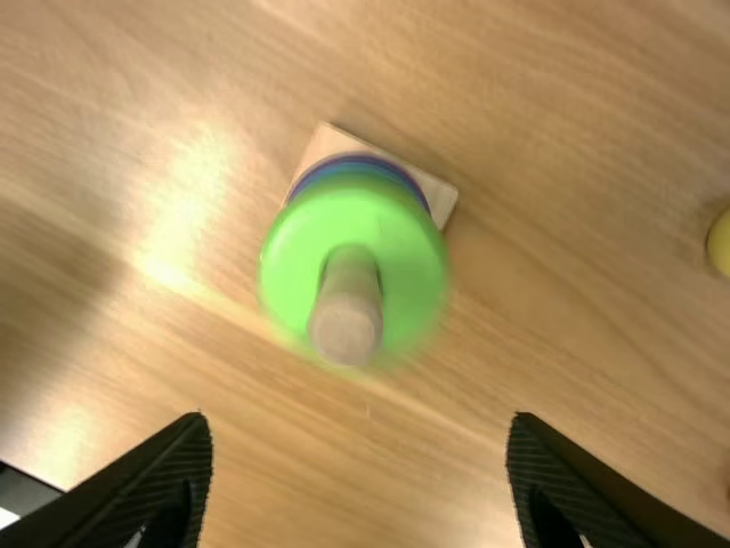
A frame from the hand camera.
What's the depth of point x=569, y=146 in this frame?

Approximately 9.8 in

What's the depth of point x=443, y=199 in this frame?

Approximately 9.3 in

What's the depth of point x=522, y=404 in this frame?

Approximately 11.3 in

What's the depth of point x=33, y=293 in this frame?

Approximately 10.8 in

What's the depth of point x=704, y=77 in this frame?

Approximately 9.4 in

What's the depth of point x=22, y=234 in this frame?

Approximately 10.4 in

